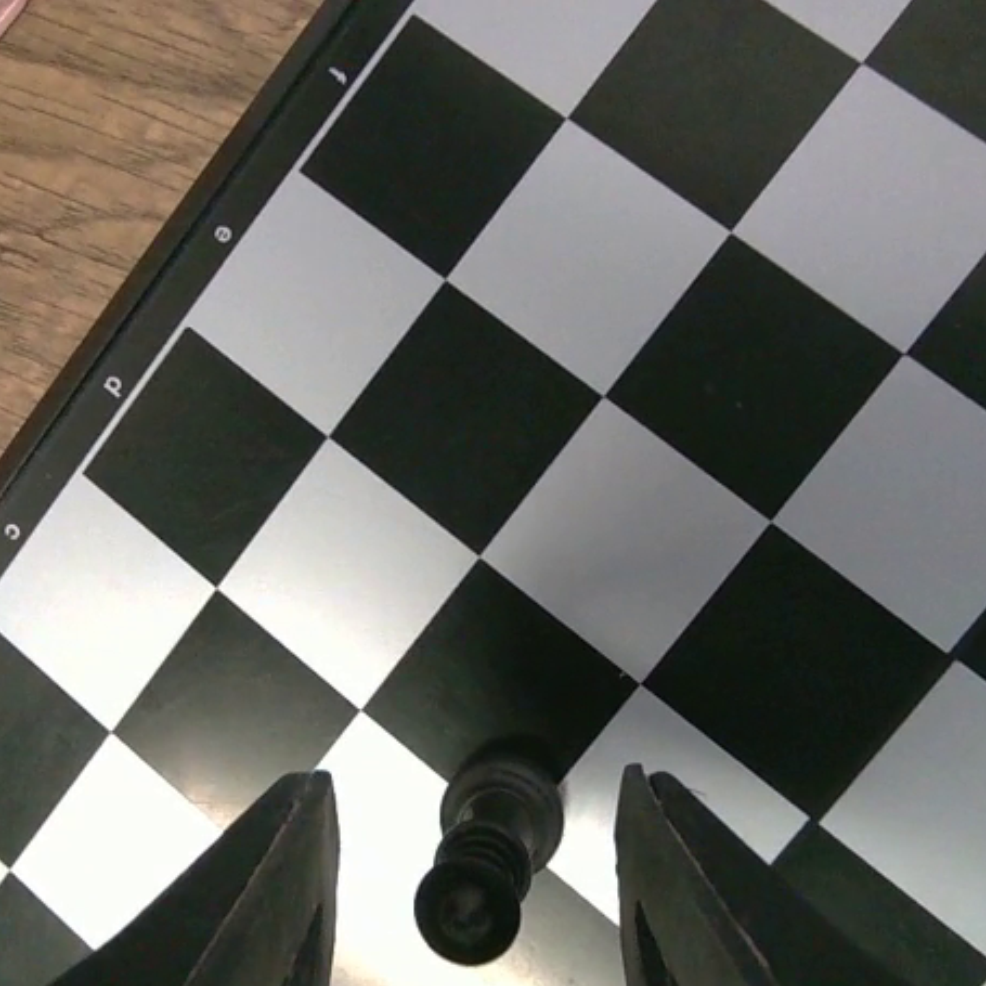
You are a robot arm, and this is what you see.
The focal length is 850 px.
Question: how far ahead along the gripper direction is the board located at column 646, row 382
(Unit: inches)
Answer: Approx. 2.2 in

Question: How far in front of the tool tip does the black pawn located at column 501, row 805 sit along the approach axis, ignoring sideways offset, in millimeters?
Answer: Approx. 18 mm

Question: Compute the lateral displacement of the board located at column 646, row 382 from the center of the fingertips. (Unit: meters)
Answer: 0.026 m right

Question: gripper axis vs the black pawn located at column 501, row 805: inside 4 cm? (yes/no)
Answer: Yes

